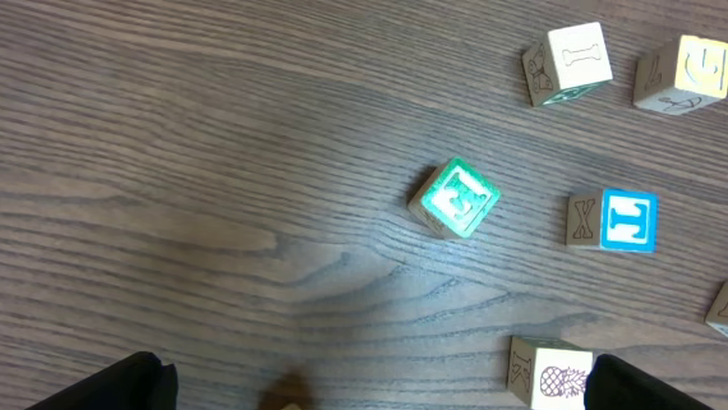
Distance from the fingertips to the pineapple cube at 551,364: 145mm.
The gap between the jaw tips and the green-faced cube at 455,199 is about 124mm.
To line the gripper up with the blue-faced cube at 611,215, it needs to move 125mm to the right.
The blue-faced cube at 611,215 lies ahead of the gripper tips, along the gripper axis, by 122mm.
